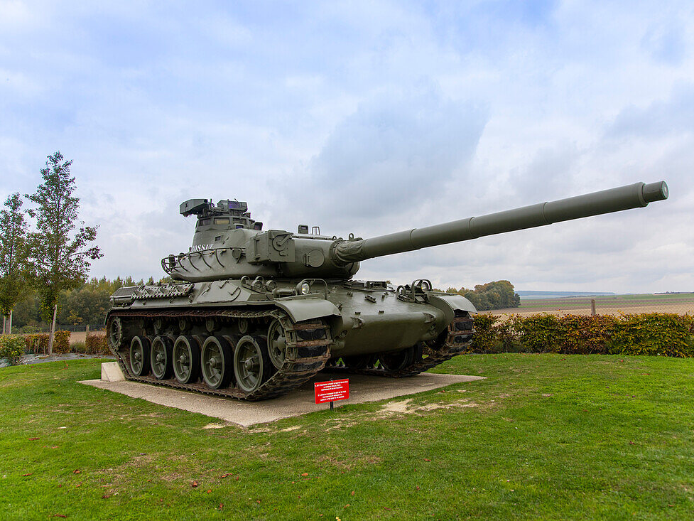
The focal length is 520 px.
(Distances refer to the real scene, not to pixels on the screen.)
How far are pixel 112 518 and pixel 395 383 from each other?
7.72 m

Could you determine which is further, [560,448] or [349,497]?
[560,448]

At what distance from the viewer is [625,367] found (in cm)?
1182

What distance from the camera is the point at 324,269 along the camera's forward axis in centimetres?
1139

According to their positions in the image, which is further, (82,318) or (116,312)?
(82,318)

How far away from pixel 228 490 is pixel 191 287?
724cm

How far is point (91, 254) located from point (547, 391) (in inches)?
787

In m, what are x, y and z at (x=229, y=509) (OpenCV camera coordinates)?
(-1.04, 2.19, 4.63)

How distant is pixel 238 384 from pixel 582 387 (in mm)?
6493

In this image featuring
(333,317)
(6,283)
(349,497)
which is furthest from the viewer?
(6,283)

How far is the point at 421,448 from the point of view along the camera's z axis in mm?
6134

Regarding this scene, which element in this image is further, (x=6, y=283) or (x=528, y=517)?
(x=6, y=283)

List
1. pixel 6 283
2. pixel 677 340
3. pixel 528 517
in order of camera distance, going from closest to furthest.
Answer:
pixel 528 517
pixel 677 340
pixel 6 283

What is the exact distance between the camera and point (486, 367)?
13.5 meters

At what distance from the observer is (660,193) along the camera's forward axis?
5754 millimetres

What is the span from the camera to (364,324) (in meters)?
9.61

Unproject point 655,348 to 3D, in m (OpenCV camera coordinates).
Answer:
(8.27, 2.36, 13.91)

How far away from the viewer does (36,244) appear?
21517 mm

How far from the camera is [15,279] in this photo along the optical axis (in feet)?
71.3

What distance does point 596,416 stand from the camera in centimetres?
709

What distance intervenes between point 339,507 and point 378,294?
6985mm

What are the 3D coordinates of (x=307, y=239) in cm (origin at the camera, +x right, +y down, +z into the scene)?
(-87, -47, 1152)

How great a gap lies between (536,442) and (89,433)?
245 inches
